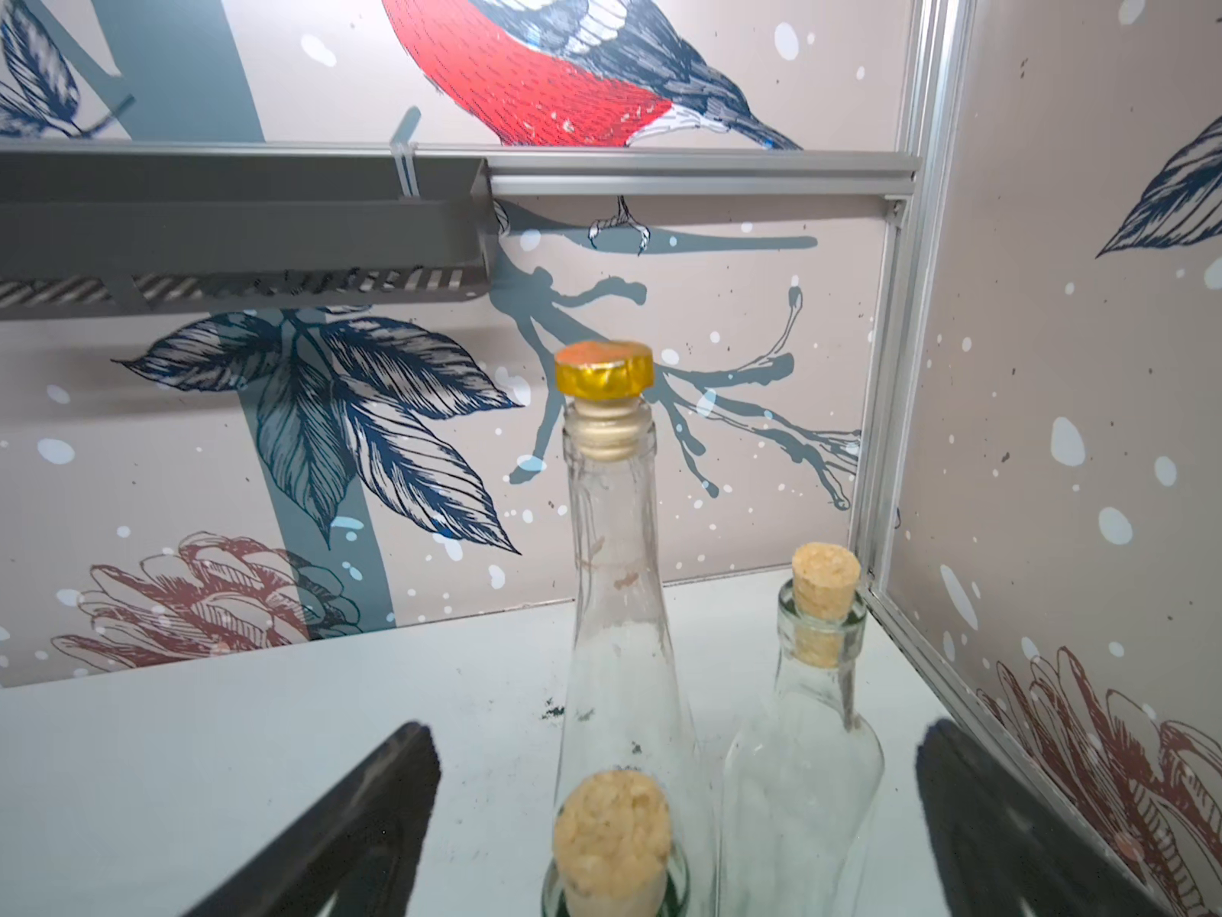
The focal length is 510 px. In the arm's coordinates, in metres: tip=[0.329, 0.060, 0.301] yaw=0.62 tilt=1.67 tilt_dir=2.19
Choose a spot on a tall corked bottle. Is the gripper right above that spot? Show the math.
Tall corked bottle: at (806, 766)
Going straight down, the gripper lands at: (683, 802)
Gap right in the image ≈ 0.044 m
Gap up in the image ≈ 0.067 m
Image right, in the arm's axes = (cos(yaw), sin(yaw)) = (cos(0.62), sin(0.62)) = (0.814, 0.581)
Image up, in the arm's axes = (-sin(yaw), cos(yaw)) = (-0.581, 0.814)
Move = gap right × image right + gap up × image up = 0.044 × (0.814, 0.581) + 0.067 × (-0.581, 0.814) = (-0.003, 0.080) m
New position = tip + move = (0.329, 0.060) + (-0.003, 0.080) = (0.326, 0.140) m
Distance to move = √((-0.003)² + 0.080²) = 0.080 m
Lined up (within 0.02 m)? 0.080 ≥ 0.02, so no
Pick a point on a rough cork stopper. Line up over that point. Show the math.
Rough cork stopper: at (827, 568)
Going straight down, the gripper lands at: (683, 802)
Gap right in the image ≈ 0.049 m
Gap up in the image ≈ 0.077 m
Image right, in the arm's axes = (cos(yaw), sin(yaw)) = (cos(0.62), sin(0.62)) = (0.814, 0.581)
Image up, in the arm's axes = (-sin(yaw), cos(yaw)) = (-0.581, 0.814)
Move = gap right × image right + gap up × image up = 0.049 × (0.814, 0.581) + 0.077 × (-0.581, 0.814) = (-0.005, 0.091) m
New position = tip + move = (0.329, 0.060) + (-0.005, 0.091) = (0.324, 0.151) m
Distance to move = √((-0.005)² + 0.091²) = 0.091 m
Already lined up (within 0.02 m)? 0.091 ≥ 0.02, so no
